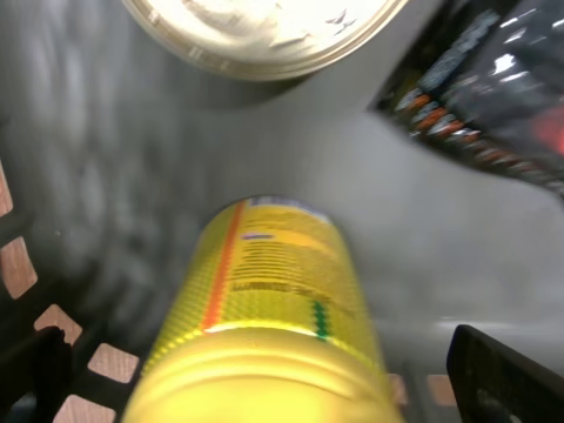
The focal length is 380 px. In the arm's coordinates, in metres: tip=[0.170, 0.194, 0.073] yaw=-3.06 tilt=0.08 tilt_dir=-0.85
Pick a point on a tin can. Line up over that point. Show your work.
Tin can: pixel (267, 354)
Going straight down, the gripper lands at: (263, 246)
Offset right in the image ~ 0.004 m
Offset up in the image ~ 0.021 m, ignoring height (the point only appears below the landing spot because of the viewpoint)
Image right, in the arm's axes = (cos(yaw), sin(yaw)) = (cos(-3.06), sin(-3.06)) = (-0.997, -0.082)
Image up, in the arm's axes = (-sin(yaw), cos(yaw)) = (0.082, -0.997)
Move = offset right * image right + offset up * image up = 0.004 * (-0.997, -0.082) + 0.021 * (0.082, -0.997) = (-0.002, -0.021) m
New position = tip + move = (0.170, 0.194) + (-0.002, -0.021) = (0.168, 0.173) m
Length of the move = sqrt((-0.002)**2 + (-0.021)**2) = 0.021 m
Already lined up (within 0.02 m)? 0.021 >= 0.02, so no
